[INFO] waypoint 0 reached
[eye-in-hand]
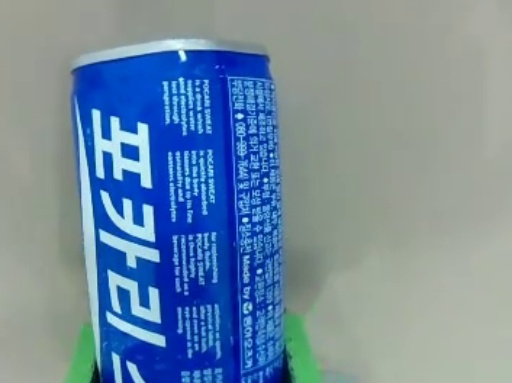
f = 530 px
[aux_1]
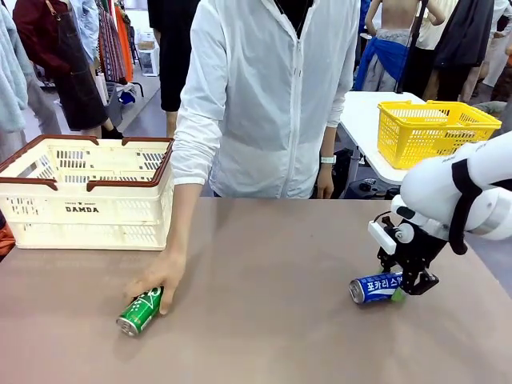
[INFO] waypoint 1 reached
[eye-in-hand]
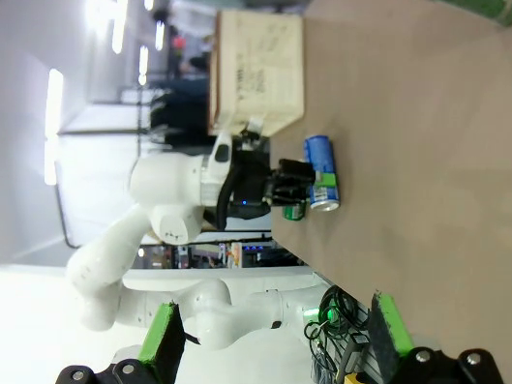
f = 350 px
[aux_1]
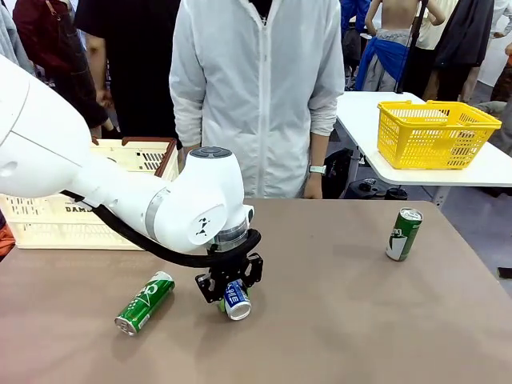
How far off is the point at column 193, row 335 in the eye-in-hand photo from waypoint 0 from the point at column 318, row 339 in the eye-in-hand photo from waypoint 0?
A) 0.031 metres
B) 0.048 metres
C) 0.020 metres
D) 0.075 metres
D) 0.075 metres
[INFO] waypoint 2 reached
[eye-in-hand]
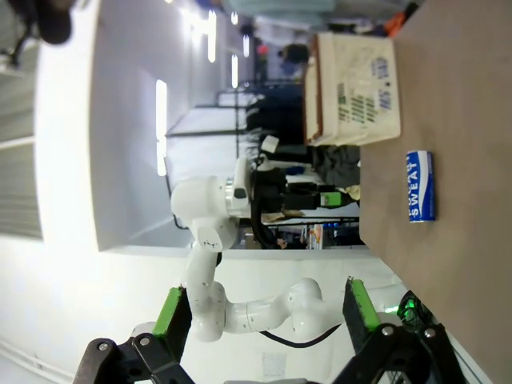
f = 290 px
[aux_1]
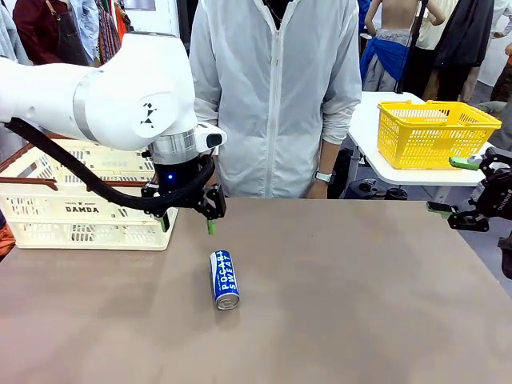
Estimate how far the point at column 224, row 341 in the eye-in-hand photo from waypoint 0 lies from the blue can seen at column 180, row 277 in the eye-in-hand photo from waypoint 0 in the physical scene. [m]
0.017 metres
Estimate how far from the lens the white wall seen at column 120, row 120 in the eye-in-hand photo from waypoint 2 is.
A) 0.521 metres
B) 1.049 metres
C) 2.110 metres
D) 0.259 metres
C) 2.110 metres
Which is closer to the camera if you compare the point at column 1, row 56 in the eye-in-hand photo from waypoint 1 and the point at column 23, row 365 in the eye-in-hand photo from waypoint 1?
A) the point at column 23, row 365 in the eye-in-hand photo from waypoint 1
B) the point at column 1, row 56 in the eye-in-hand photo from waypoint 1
A) the point at column 23, row 365 in the eye-in-hand photo from waypoint 1
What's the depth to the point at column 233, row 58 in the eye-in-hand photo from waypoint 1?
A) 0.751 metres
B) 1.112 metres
A) 0.751 metres
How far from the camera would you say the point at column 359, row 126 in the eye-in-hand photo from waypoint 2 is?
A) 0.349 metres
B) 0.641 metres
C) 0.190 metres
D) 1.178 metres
B) 0.641 metres
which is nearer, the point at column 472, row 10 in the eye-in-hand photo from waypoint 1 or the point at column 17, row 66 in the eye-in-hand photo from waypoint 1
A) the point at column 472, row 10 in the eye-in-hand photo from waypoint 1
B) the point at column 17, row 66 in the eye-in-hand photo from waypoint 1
A) the point at column 472, row 10 in the eye-in-hand photo from waypoint 1
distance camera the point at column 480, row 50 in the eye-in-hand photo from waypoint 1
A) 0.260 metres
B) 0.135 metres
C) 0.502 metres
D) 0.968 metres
A) 0.260 metres
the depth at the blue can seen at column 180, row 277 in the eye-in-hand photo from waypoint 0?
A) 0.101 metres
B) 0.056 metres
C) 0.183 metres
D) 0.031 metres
A) 0.101 metres
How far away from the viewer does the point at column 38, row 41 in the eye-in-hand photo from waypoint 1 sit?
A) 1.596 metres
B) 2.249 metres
B) 2.249 metres
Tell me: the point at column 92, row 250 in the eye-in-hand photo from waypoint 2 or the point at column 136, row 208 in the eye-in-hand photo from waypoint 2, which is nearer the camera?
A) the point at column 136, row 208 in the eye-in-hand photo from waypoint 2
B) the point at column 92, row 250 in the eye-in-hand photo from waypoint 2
B) the point at column 92, row 250 in the eye-in-hand photo from waypoint 2
